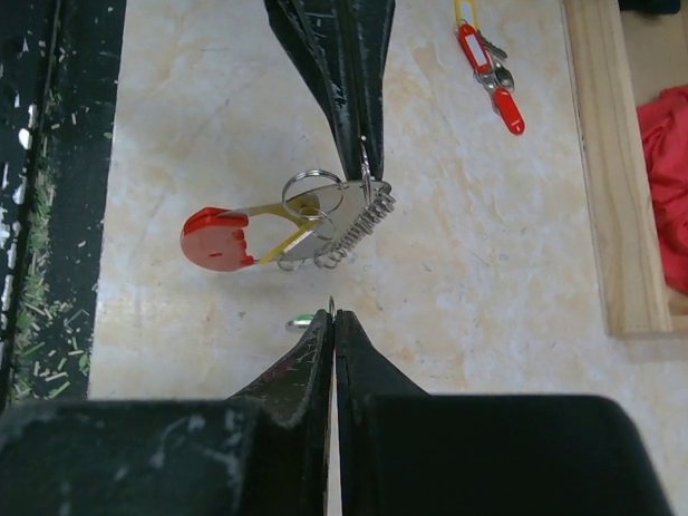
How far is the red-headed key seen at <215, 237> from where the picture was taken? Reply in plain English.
From the lens, the red-headed key seen at <215, 237> is about 176 mm away.
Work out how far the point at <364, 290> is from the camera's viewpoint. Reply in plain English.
The image puts the point at <364, 290> at a depth of 324 mm.
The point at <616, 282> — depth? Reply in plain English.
Along the camera's viewing axis, the point at <616, 282> is 404 mm out.
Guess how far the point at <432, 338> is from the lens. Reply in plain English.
The depth of the point at <432, 338> is 338 mm.
